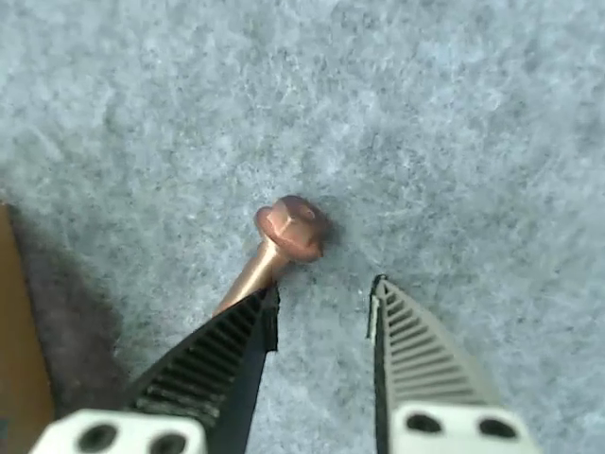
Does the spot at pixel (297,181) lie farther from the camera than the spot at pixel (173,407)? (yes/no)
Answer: yes
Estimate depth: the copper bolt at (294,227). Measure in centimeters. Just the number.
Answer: 11.1
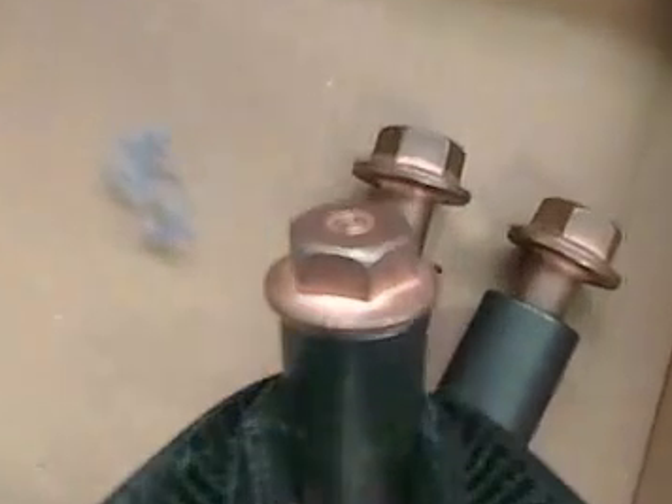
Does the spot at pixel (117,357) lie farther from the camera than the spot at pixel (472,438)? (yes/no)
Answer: yes
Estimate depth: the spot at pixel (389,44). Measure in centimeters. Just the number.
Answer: 16.0
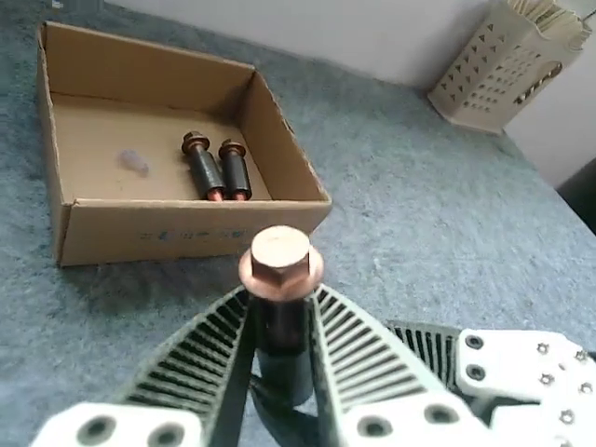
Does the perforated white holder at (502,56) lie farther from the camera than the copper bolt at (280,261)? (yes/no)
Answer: yes
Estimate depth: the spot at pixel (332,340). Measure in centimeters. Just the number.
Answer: 10.0
